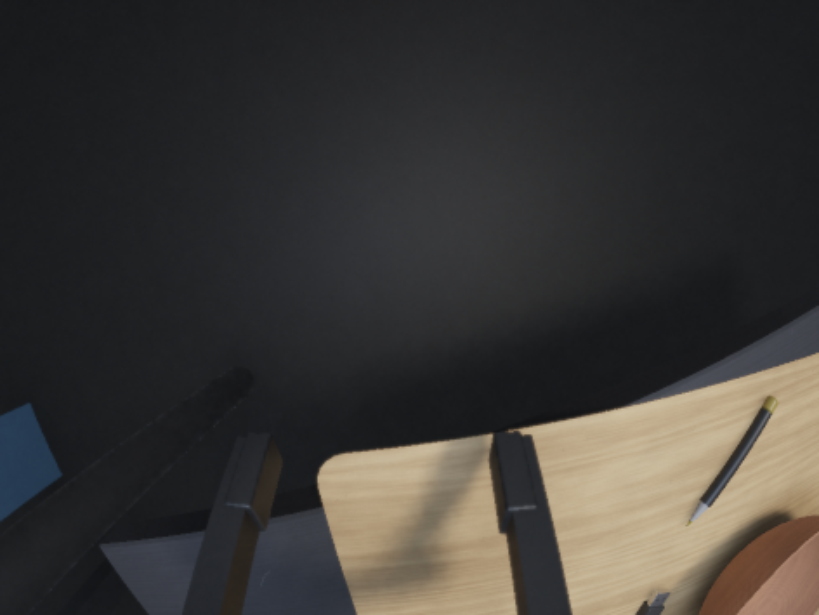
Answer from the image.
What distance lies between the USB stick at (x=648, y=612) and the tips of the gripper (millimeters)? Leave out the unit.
212
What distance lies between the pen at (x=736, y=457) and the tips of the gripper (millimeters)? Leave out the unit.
196
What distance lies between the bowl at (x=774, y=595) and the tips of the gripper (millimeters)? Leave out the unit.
354
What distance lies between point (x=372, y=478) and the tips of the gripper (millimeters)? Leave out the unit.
36
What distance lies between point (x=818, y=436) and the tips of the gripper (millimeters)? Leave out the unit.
302
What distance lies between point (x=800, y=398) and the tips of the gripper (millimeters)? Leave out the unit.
259
